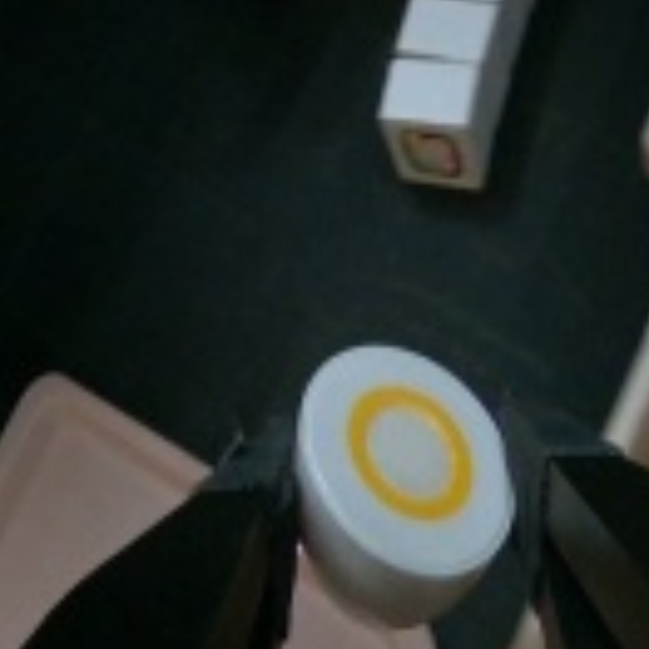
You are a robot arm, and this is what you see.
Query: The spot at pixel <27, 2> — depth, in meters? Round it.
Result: 0.45 meters
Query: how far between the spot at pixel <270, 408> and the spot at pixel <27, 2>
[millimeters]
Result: 260 millimeters
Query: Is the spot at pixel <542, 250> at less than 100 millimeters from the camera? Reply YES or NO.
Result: NO
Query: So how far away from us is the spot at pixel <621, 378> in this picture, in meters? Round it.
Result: 0.26 meters
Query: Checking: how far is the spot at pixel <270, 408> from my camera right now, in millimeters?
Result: 311 millimeters
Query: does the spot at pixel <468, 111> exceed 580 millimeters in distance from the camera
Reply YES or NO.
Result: NO
